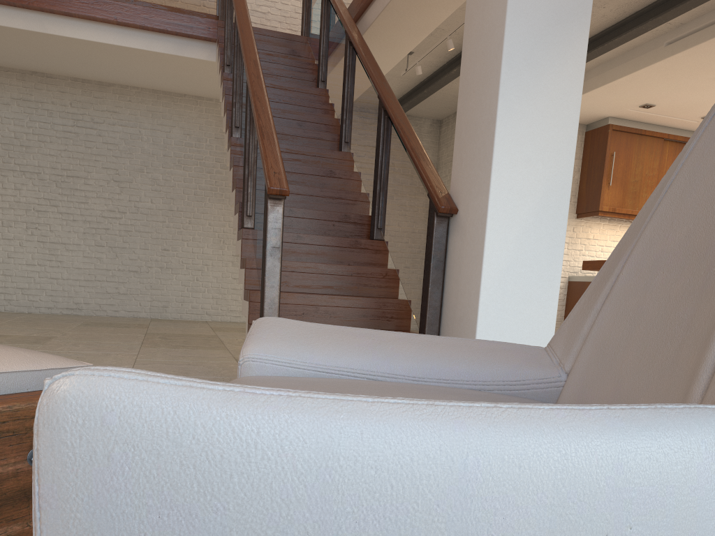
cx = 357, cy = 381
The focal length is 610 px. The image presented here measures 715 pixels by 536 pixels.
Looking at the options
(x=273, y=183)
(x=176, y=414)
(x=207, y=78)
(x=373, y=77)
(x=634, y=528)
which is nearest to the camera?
(x=176, y=414)

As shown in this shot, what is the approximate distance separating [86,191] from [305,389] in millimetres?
7728

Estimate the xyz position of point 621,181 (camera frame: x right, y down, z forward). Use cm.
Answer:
(326, -248, 752)

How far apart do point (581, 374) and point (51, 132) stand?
8.08m

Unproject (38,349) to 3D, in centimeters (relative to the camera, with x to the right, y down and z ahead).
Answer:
(-232, -23, 442)

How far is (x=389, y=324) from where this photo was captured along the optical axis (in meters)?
3.75

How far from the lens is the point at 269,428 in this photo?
43 cm

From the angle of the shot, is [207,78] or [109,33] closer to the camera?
[109,33]

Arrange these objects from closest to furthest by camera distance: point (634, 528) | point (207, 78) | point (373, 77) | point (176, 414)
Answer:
1. point (176, 414)
2. point (634, 528)
3. point (373, 77)
4. point (207, 78)

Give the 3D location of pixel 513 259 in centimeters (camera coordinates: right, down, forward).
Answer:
(76, -60, 298)

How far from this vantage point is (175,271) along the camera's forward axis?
26.4 feet

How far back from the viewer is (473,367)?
120cm

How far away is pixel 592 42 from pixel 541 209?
3.86 metres

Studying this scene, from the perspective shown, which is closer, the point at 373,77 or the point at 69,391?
the point at 69,391

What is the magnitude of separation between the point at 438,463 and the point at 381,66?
266 inches

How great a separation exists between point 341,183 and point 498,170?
2.12m

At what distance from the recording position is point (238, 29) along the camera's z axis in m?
4.31

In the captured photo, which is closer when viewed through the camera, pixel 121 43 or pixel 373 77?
pixel 373 77

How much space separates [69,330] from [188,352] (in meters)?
1.84

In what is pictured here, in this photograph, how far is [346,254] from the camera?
13.5ft

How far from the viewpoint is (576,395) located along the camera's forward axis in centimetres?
108

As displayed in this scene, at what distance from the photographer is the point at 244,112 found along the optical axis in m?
4.31

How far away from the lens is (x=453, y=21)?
18.2 feet
